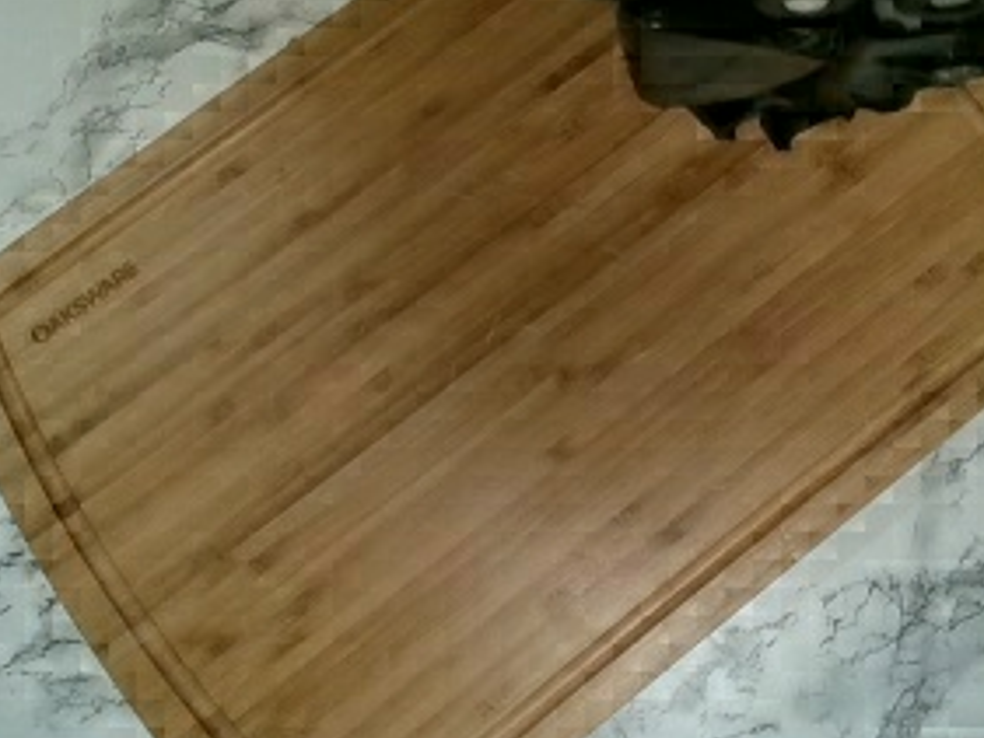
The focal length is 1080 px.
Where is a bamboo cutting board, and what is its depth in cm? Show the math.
Pixel: (502, 372)
Edges: (311, 33), (730, 615)
Span in pixels = sqrt((730 - 311)^2 + (615 - 33)^2) = 717 px
True span ≈ 29.4 cm
Distance from the camera = focal length * true span / span in pixels = 1080 * 29.4 / 717 = 44.3 cm
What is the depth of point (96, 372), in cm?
43.4
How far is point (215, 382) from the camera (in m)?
0.430
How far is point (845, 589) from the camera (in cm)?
41.0
